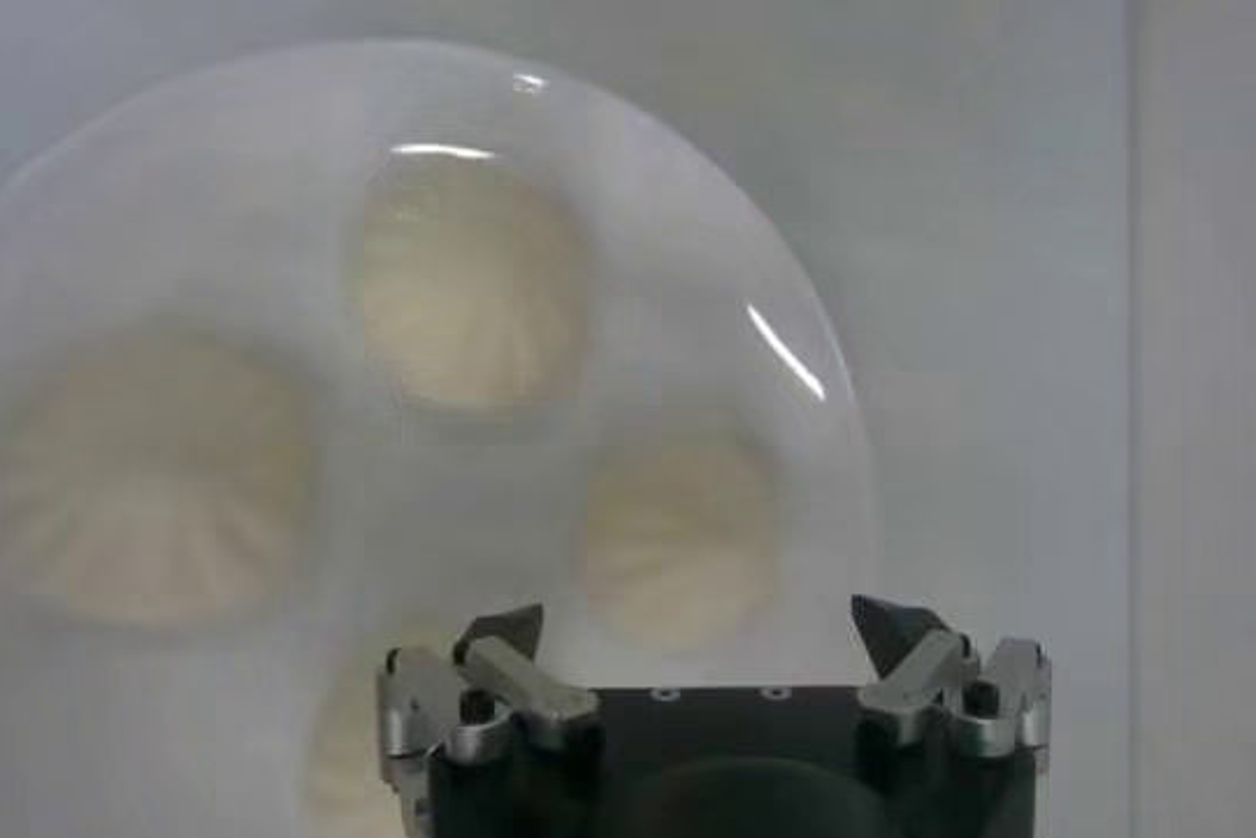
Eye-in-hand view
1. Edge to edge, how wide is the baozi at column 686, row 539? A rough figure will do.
3 in
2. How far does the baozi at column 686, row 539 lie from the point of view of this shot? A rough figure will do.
12 in
